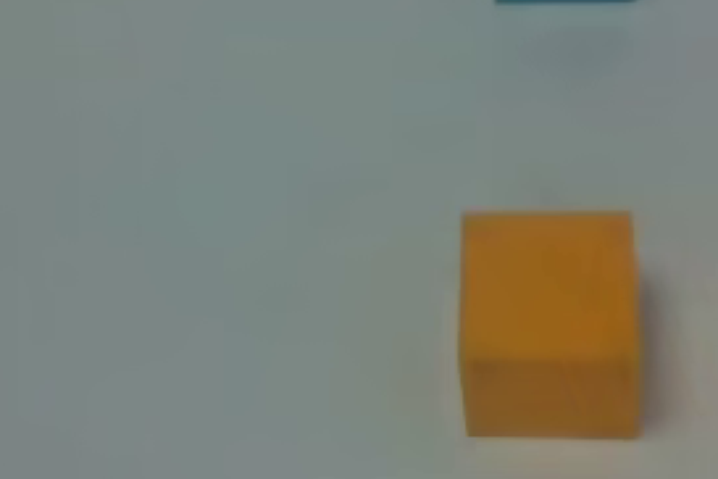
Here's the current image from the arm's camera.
### Do you know how wide the loose orange cube @ (553, 325) is?
3.9 centimeters

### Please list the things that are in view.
An orange cube, the edge of a teal object, a pale grey surface

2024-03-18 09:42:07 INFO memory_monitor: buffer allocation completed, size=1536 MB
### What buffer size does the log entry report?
The log entry reports a buffer size of 1536 MB.

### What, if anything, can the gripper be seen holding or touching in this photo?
Nothing visible

### Tell me the distance from the viewpoint to the loose orange cube @ (553, 325).
35.9 centimeters

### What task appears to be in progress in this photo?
The task cannot be determined for certain, although the view would be consistent with picking up or arranging blocks.

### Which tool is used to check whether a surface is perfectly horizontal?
A spirit level

